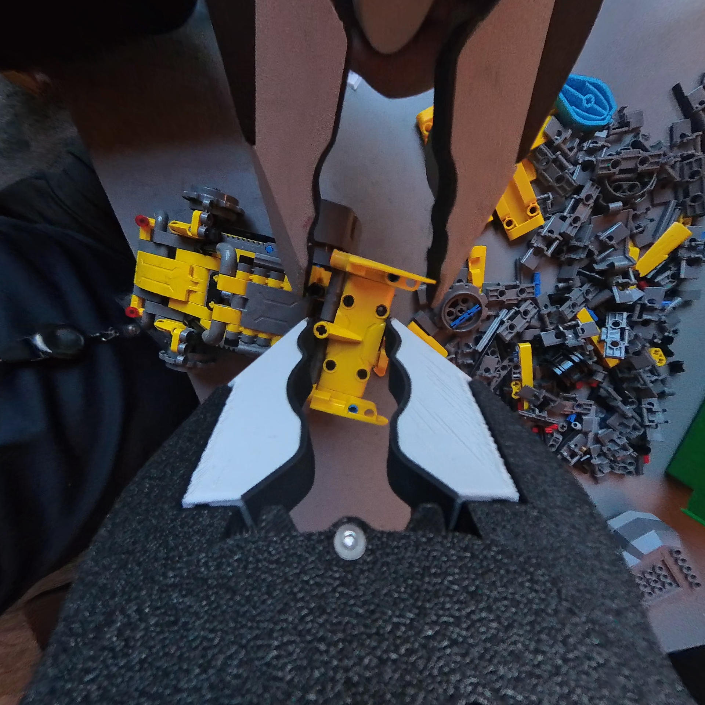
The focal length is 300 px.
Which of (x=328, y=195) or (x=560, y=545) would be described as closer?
(x=560, y=545)

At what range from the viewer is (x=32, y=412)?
0.210 meters

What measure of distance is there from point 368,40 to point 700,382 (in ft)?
1.083

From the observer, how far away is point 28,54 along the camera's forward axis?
0.201 metres

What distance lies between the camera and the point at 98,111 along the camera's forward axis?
8.80 inches

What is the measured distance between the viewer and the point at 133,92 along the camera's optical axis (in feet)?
0.723

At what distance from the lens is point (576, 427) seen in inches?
9.36

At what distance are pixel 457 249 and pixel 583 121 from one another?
0.175 meters

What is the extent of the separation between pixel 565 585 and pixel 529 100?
12.6cm

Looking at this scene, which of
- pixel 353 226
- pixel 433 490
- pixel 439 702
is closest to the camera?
pixel 439 702

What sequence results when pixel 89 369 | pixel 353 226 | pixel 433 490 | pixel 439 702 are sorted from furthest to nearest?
pixel 89 369, pixel 353 226, pixel 433 490, pixel 439 702

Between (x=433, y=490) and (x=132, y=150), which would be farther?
(x=132, y=150)

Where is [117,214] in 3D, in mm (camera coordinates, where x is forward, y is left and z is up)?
(235, 187, 110)

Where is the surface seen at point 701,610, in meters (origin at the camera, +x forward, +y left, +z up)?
(0.266, -0.315, -0.232)

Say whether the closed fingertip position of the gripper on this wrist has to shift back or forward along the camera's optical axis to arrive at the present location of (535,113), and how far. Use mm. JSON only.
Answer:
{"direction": "back", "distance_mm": 59}

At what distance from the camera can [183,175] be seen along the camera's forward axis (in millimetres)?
229

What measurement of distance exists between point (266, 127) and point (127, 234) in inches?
8.36

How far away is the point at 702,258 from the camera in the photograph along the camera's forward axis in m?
0.206

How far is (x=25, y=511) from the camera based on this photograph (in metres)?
0.215

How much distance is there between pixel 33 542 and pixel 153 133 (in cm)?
32.4

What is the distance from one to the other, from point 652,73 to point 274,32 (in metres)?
0.281

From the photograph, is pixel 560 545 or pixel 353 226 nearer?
pixel 560 545

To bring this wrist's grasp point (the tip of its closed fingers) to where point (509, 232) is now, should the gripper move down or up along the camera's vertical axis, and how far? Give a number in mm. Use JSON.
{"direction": "up", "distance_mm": 75}

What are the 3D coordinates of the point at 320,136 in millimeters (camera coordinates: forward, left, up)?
(94, 10, 69)

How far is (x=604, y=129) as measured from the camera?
0.673 ft

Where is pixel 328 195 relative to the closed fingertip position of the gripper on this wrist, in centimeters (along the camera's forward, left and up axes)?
(7.4, 1.8, 10.7)

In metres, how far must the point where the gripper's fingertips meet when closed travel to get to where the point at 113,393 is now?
0.232
